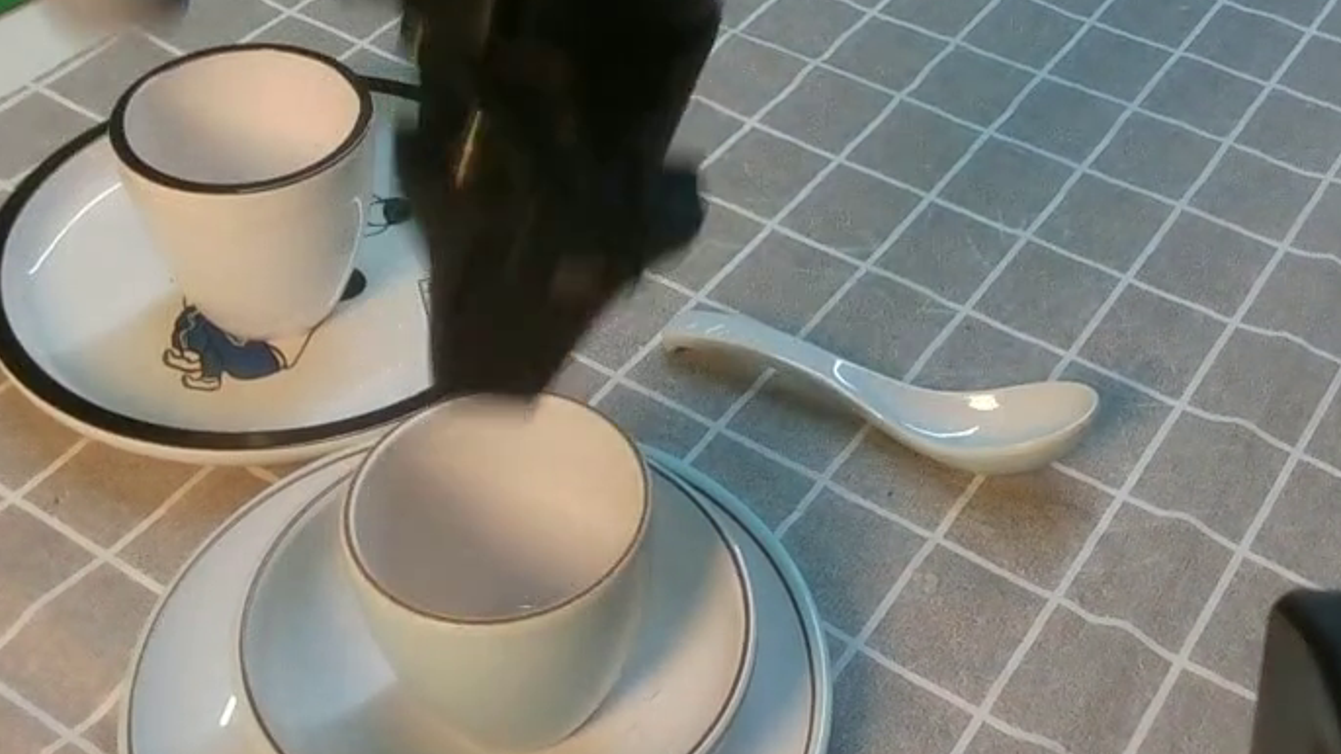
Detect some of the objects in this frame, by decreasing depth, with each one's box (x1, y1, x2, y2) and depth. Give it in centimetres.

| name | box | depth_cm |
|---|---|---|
| white cup | [108, 45, 375, 340] | 54.7 |
| white spoon | [661, 311, 1099, 477] | 53.9 |
| white cup | [342, 397, 653, 752] | 42.3 |

